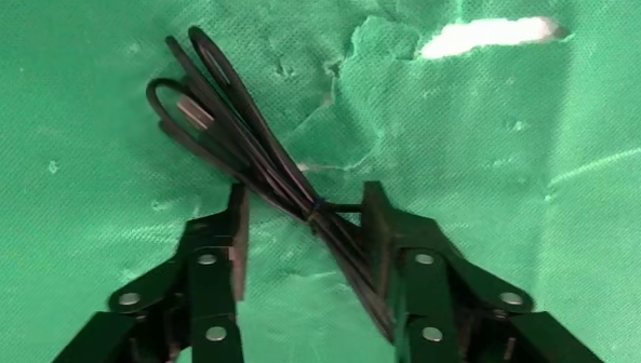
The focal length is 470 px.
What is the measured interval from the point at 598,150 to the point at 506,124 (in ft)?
0.127

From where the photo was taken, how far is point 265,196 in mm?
153

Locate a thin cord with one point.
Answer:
(250, 147)

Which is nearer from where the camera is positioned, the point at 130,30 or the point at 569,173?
the point at 130,30

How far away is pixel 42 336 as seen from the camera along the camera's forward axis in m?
0.149

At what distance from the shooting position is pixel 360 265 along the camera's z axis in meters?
0.161

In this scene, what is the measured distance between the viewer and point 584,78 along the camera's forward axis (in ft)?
0.548

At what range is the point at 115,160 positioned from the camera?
13.8 cm

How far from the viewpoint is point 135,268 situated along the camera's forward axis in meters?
0.150

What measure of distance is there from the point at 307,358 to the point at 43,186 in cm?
10.9

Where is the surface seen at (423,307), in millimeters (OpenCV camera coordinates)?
(23, 28, 106)

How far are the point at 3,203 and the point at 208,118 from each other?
6.7 centimetres

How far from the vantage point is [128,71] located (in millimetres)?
133

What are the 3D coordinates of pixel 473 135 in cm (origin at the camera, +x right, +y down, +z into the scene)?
(5.1, -1.5, 16.3)

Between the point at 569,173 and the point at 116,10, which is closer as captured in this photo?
the point at 116,10

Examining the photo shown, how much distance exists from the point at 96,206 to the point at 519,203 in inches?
5.66

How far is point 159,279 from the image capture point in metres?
0.114
